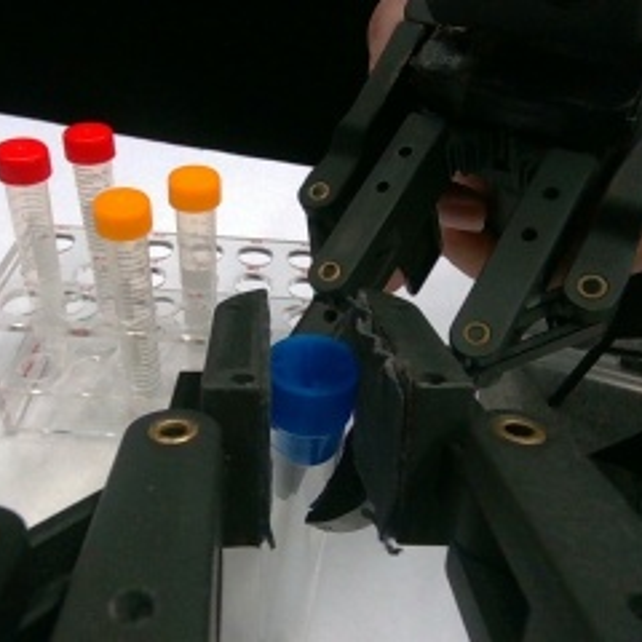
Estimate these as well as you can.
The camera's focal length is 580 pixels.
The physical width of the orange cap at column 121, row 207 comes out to 2 centimeters.
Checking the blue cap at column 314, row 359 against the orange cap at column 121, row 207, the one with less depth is the blue cap.
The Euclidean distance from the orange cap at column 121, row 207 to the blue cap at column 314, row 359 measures 13 centimeters.
